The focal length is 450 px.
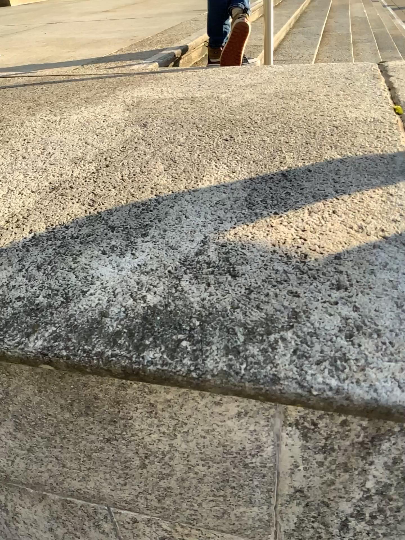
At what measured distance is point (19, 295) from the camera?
0.55 m

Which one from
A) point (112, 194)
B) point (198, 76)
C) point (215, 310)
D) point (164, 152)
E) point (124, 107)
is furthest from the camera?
point (198, 76)

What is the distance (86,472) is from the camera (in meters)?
0.84

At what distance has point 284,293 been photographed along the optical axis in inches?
19.7

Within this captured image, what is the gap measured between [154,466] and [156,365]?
401 millimetres

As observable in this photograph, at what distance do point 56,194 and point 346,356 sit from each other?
0.55 m

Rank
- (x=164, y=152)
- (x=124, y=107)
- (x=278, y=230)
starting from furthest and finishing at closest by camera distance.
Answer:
(x=124, y=107)
(x=164, y=152)
(x=278, y=230)

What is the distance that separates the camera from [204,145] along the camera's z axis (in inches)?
34.3

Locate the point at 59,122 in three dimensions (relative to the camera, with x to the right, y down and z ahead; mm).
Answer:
(-349, -347, 1095)

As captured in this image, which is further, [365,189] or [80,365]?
[365,189]

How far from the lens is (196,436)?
68 centimetres

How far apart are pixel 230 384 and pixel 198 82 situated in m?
1.20

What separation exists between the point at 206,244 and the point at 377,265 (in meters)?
0.21

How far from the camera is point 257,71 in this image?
4.89ft

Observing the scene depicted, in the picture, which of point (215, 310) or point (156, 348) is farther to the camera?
point (215, 310)

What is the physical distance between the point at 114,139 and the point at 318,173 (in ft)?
1.48

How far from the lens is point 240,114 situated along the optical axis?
1016 mm

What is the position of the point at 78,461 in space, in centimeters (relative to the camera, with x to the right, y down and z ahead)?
(-23, 36, 82)

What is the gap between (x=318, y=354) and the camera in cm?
43

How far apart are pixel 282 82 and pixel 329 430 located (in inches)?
40.5

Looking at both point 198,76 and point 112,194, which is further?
point 198,76

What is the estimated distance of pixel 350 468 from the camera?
0.63 m

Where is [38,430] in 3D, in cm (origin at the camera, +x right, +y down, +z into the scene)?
(-29, 30, 80)
